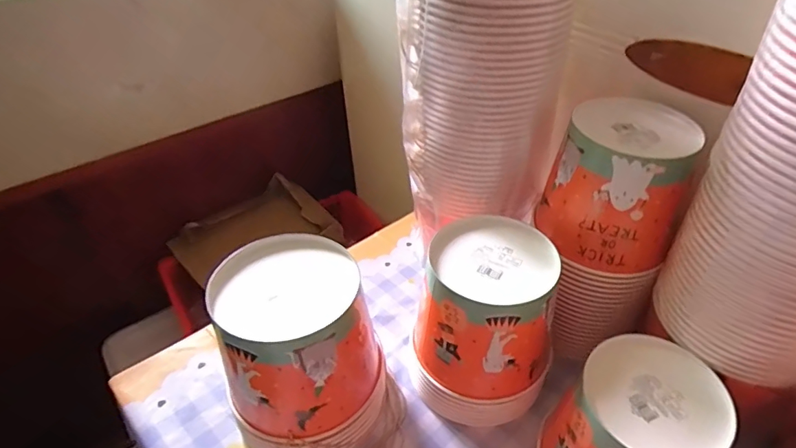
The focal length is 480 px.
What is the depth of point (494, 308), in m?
0.463
